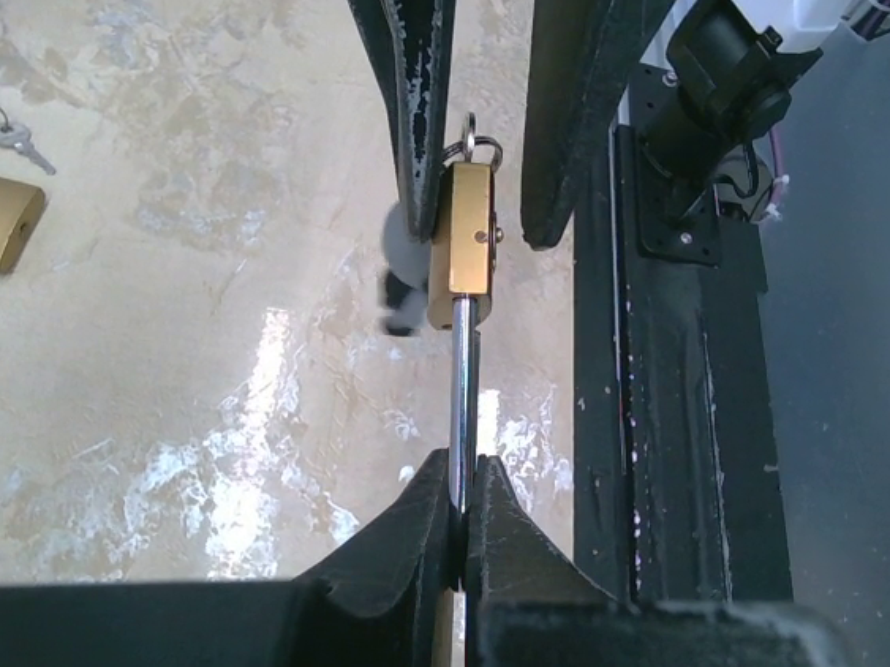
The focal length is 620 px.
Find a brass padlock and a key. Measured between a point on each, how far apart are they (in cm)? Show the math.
Brass padlock: pixel (13, 203), depth ≈ 35.2 cm
Key: pixel (13, 138), depth ≈ 37.9 cm
Gap across the image ≈ 5.2 cm
Depth gap = 37.9 - 35.2 = 2.7 cm
Straight-line distance = sqrt(gap across the image^2 + depth gap^2) = sqrt(5.2^2 + 2.7^2) = 5.9 cm
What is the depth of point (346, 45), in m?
0.481
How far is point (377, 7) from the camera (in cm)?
12.2
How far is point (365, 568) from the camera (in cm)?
8.0
